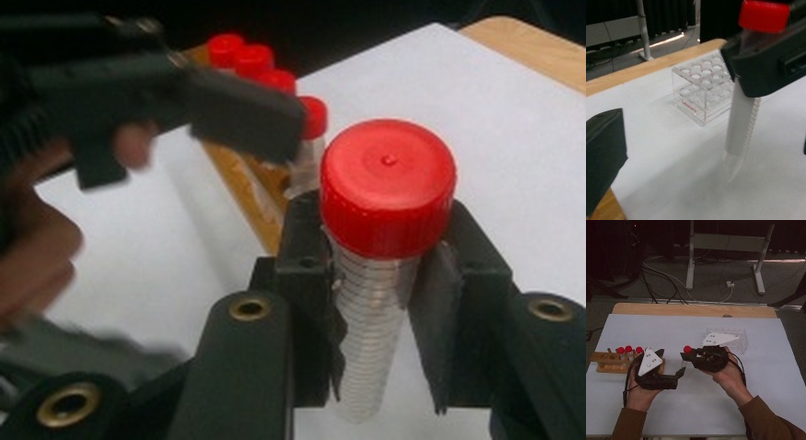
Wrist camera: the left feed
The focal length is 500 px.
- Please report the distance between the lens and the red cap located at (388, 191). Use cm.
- 6.2 cm
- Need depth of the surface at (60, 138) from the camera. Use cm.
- 15.9 cm
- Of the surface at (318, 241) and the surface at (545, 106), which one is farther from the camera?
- The surface at (545, 106)
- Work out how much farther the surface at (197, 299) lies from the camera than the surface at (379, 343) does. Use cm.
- 23.0 cm
